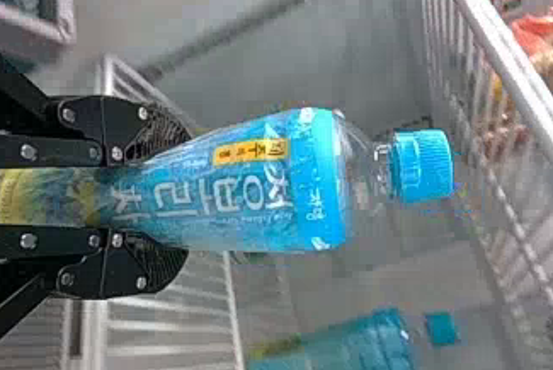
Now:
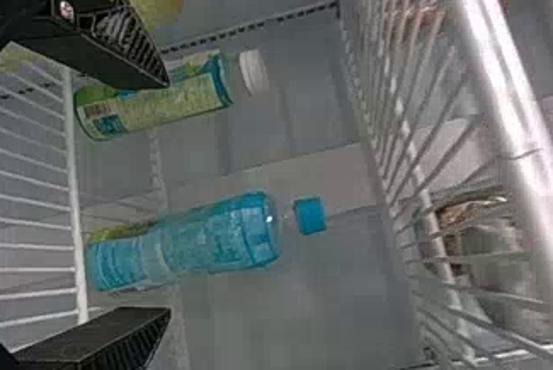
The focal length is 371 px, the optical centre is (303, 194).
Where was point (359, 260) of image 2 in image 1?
[486, 360]
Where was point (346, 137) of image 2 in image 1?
[453, 235]
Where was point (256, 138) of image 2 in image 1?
[366, 242]
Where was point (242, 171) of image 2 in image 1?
[357, 275]
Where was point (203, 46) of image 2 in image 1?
hidden
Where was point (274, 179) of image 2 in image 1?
[389, 281]
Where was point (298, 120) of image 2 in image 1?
[404, 222]
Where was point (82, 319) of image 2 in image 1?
out of view
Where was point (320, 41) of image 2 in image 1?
hidden
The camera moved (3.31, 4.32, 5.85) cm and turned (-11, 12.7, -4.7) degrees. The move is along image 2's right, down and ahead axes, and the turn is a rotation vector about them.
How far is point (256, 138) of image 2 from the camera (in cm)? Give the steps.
In image 1: (366, 242)
Lens distortion: small
Corrected for the turn = (366, 242) rotated by (11, -12.7, 4.7) degrees = (282, 172)
Disparity in y = 172 - 138 = 34 px
Pixels from centre = 172 - 194 = -22 px
Depth = (focal length * move down - pixels from centre * move ahead) / disparity = (371 * 4.32 - (-22) * 5.85) / 34 = (1602.72 - (-128.7)) / 34 = 1731.42 / 34 = 50.9 cm
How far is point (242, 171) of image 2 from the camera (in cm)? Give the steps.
In image 1: (357, 275)
Lens distortion: small
Corrected for the turn = (357, 275) rotated by (11, -12.7, 4.7) degrees = (270, 203)
Disparity in y = 203 - 171 = 32 px
Pixels from centre = 203 - 194 = 9 px
Depth = (focal length * move down - pixels from centre * move ahead) / disparity = (371 * 4.32 - 9 * 5.85) / 32 = (1602.72 - 52.65) / 32 = 1550.07 / 32 = 48.4 cm
